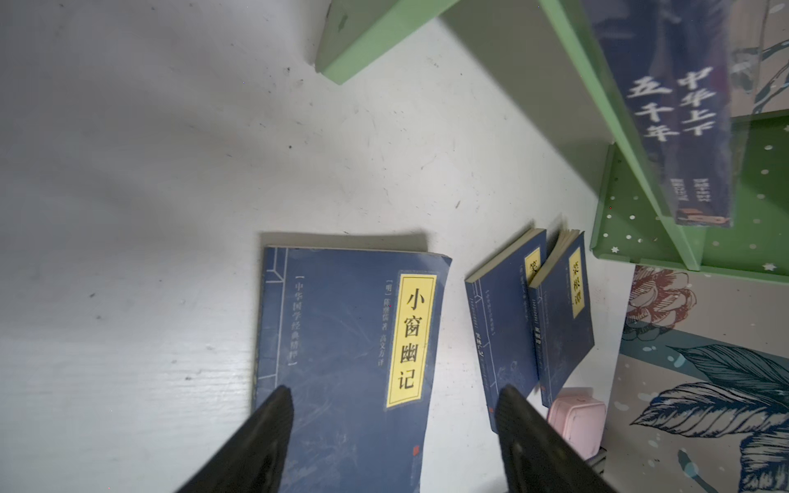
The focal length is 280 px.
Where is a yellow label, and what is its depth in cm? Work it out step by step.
Location: (417, 284)
Edges: (403, 403), (418, 274)
Apparent size = √((418 − 403)² + (403 − 274)²) = 130 px
Actual size ≈ 9.1 cm
Depth = focal length × actual size / apparent size = 280 × 9.1 / 130 = 19.6 cm
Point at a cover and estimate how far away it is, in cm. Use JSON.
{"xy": [351, 305], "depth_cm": 17.6}
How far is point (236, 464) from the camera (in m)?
0.06
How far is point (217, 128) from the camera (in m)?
0.13
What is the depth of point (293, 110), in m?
0.15
